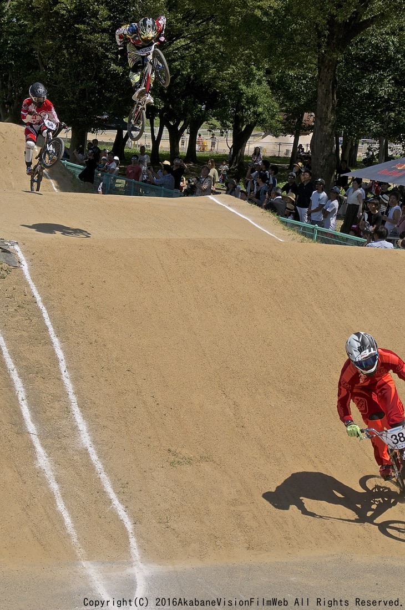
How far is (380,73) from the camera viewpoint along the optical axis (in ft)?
105

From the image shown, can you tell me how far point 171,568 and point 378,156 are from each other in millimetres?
36775

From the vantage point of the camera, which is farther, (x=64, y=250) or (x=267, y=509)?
(x=64, y=250)

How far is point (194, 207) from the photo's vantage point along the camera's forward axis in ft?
59.2

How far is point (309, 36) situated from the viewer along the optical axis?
22.5 meters

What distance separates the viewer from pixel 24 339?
1018 cm

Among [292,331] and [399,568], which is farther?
[292,331]

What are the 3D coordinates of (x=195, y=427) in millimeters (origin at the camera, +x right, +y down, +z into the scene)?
(-103, 1693, 9414)

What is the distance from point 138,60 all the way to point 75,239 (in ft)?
11.7

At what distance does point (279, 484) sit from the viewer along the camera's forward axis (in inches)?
344

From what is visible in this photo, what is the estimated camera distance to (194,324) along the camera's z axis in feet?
37.4

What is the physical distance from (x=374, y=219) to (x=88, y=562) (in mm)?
12016

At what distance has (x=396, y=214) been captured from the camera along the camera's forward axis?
54.6ft

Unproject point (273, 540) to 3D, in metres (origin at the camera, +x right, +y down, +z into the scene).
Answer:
(0.81, 2.69, 7.78)

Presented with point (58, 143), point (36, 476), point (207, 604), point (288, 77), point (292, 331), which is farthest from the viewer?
point (288, 77)

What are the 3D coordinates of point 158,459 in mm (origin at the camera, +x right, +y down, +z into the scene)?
(-560, 1993, 8781)

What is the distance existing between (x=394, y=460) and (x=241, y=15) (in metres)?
18.8

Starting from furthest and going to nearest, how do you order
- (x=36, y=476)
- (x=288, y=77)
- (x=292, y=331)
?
(x=288, y=77) > (x=292, y=331) > (x=36, y=476)

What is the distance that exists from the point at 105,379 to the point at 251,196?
479 inches

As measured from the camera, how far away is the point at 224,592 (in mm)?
6762

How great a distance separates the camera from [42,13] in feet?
83.7

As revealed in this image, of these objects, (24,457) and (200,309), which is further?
(200,309)

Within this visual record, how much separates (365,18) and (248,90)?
13877 mm
